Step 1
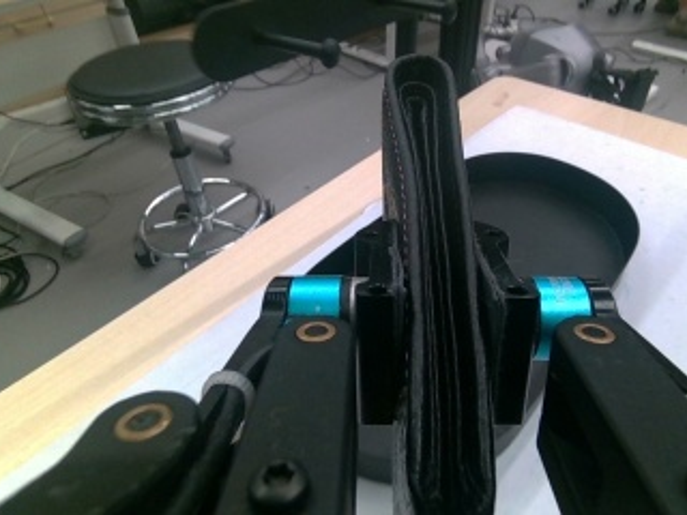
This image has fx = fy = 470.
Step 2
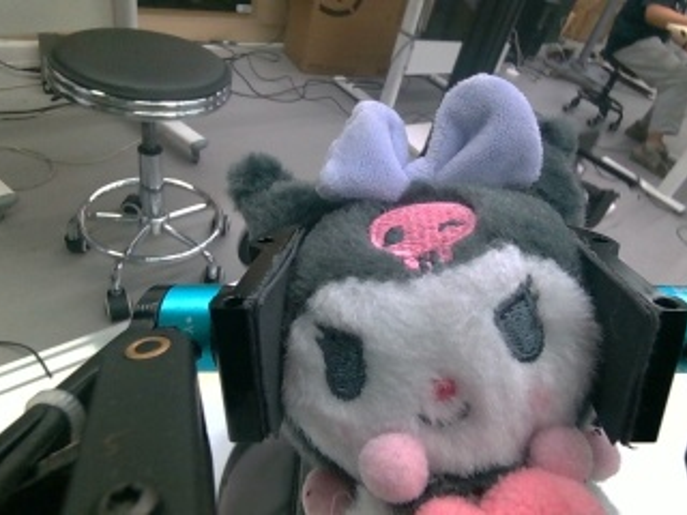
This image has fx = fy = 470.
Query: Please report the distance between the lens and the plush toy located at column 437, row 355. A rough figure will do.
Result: 8 cm
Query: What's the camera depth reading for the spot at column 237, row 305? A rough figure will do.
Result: 8 cm
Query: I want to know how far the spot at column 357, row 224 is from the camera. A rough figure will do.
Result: 9 cm
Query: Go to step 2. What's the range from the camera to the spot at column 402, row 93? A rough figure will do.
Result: 247 cm
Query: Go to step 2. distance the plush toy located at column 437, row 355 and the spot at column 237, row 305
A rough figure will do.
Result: 3 cm
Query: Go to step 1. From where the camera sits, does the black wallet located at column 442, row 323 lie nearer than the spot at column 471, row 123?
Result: Yep
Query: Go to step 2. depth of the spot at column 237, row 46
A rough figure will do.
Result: 245 cm
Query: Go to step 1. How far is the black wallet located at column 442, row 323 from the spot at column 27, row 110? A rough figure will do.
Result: 242 cm
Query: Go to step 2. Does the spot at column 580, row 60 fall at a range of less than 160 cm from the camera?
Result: Nope
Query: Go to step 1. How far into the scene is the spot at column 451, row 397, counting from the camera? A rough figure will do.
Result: 8 cm
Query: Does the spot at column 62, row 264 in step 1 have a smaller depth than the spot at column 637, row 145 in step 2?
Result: Yep
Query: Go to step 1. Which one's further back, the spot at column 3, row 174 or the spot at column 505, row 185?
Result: The spot at column 3, row 174
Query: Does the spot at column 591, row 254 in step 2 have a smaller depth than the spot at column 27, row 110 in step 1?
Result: Yep
